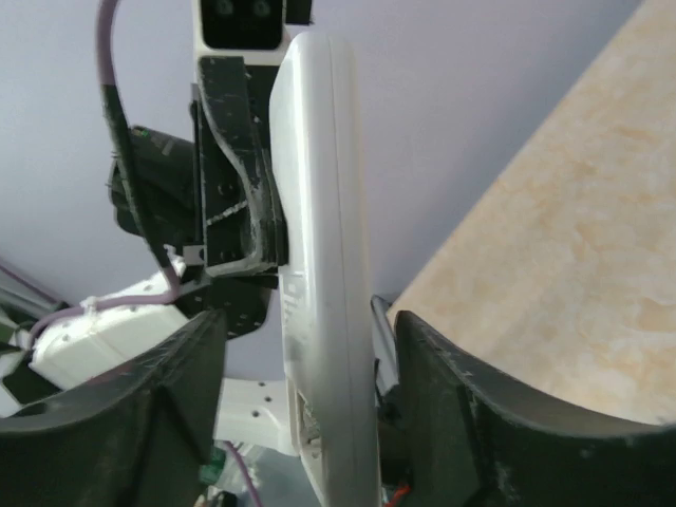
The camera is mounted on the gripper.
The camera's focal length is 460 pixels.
point <67, 211> depth: 66.2 cm.
deeper object, point <225, 32> vs point <167, 150>: Point <167, 150>.
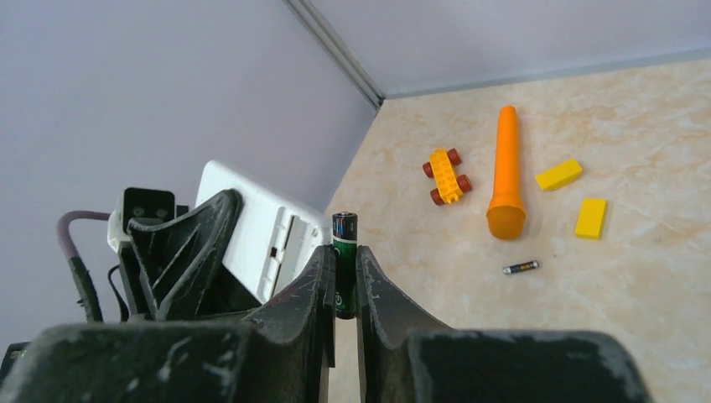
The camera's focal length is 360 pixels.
point <594, 222> depth: 42.4 cm.
deeper object, point <130, 154> vs point <443, 86>: Point <443, 86>.
